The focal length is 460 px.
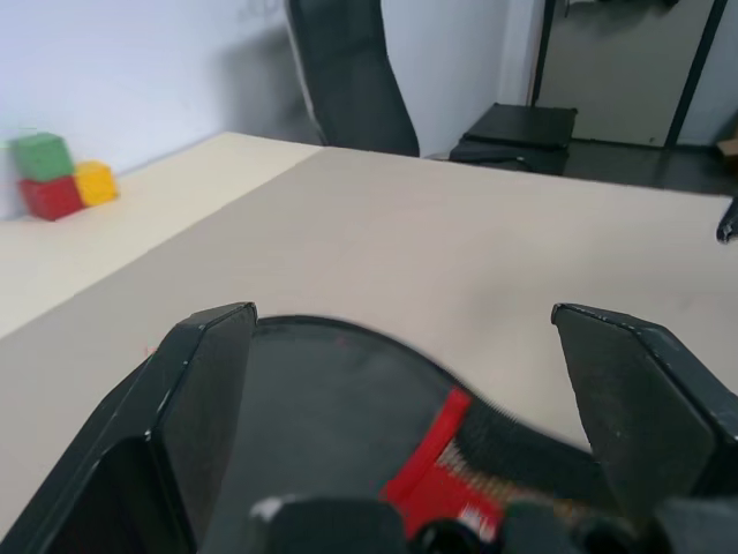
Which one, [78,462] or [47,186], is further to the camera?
[47,186]

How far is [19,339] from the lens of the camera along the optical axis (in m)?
0.354

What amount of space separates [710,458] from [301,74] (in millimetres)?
854

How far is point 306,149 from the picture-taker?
2.456 ft

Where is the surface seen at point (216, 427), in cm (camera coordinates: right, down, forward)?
(-2.6, 2.5, 7.6)

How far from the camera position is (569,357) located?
9.9 cm

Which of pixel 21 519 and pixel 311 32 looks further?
pixel 311 32

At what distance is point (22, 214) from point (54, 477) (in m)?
0.691

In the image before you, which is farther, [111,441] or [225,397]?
[225,397]

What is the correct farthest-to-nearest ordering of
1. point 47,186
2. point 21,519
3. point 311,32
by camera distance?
point 311,32
point 47,186
point 21,519

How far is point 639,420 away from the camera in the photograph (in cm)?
7.2

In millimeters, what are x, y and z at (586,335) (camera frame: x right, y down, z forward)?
(43, 11, 91)

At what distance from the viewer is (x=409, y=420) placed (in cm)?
25.3

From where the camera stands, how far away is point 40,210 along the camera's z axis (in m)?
0.574

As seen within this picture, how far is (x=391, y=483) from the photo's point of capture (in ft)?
0.727

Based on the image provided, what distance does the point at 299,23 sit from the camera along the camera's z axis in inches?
30.87

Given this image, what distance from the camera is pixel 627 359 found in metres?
0.076

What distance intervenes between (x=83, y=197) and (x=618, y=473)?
0.694 metres

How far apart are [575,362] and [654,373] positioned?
0.027m

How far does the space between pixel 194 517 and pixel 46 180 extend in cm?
66.0

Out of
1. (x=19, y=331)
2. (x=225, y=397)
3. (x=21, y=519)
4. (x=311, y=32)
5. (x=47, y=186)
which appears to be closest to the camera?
(x=21, y=519)

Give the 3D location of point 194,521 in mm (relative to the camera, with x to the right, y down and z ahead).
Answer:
(-27, 36, 67)

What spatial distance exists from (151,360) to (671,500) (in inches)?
3.12
